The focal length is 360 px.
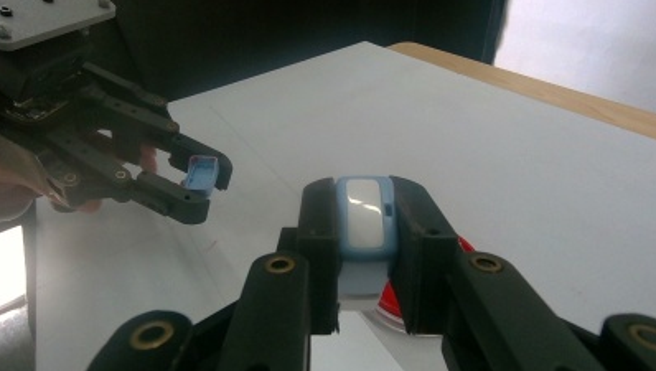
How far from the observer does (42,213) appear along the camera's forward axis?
32.1 centimetres

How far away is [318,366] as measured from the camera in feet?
0.639

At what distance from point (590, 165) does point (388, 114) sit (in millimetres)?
198

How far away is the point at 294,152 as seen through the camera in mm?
363

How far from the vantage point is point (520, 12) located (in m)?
1.383

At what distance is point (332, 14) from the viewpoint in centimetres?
114.4

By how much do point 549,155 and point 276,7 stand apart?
96.9 cm

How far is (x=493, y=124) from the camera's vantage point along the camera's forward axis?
1.220 ft

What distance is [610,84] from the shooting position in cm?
131.6

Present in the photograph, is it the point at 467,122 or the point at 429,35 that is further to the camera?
the point at 429,35

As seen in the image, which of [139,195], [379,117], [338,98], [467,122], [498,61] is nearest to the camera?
[139,195]

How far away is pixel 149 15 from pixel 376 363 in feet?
3.578

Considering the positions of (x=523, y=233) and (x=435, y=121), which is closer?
(x=523, y=233)

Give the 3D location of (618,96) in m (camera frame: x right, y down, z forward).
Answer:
(1.078, -0.330, 1.316)

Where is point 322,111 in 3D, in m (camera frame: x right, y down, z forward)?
(-0.007, -0.088, 0.426)

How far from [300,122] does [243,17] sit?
800mm

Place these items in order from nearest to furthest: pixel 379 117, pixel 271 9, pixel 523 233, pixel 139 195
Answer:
pixel 139 195
pixel 523 233
pixel 379 117
pixel 271 9

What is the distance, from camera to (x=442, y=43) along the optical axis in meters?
1.287

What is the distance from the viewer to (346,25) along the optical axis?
118.3 centimetres

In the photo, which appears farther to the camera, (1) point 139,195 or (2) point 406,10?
(2) point 406,10

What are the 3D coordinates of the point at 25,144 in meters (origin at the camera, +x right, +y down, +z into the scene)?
(-0.147, -0.020, 0.174)

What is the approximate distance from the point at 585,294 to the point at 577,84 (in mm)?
1500

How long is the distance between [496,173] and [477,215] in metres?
0.058
